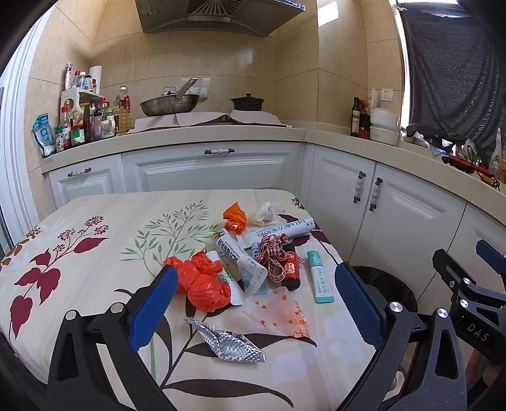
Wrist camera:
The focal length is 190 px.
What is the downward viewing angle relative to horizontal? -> 24°.
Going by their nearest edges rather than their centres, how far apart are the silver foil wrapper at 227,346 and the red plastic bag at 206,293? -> 1.7 cm.
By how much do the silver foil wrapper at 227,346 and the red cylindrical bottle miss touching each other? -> 8.6 cm.
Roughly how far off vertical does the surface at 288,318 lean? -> 86°.
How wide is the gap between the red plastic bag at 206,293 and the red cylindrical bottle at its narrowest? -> 6.4 cm.
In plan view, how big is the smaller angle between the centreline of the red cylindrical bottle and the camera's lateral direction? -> 87°.
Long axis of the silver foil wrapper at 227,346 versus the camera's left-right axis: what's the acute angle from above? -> 20°.
